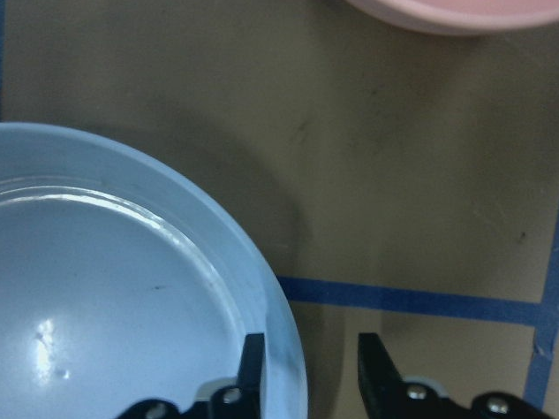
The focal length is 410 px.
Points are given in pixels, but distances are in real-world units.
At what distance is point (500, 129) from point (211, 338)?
144 millimetres

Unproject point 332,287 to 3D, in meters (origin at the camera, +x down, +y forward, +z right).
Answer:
(0.032, 0.169, 0.022)

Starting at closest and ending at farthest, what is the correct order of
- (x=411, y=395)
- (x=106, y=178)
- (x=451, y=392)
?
(x=411, y=395) → (x=106, y=178) → (x=451, y=392)

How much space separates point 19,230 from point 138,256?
0.047m

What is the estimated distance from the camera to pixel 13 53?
158mm

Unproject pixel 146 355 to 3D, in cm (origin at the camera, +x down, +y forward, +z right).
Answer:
(6.0, 16.9, -5.5)

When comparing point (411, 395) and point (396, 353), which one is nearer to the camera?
point (411, 395)

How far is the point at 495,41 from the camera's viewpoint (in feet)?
0.518

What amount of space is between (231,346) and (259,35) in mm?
125

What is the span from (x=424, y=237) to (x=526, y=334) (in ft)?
0.204

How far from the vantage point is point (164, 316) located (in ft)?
0.550

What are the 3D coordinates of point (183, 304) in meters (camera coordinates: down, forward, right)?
(0.039, 0.167, -0.039)

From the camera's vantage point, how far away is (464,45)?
0.158m

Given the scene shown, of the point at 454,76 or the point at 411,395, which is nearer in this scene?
the point at 411,395

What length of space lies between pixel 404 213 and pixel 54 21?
15.7 cm

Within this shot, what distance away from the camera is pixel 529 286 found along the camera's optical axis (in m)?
0.170

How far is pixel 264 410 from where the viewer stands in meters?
0.156

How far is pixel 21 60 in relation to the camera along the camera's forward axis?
0.159 meters

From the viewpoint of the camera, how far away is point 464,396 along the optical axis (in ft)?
0.574

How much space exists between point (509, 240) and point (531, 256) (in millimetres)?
12

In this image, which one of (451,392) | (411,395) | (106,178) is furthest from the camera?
(451,392)

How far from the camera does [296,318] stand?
0.559ft
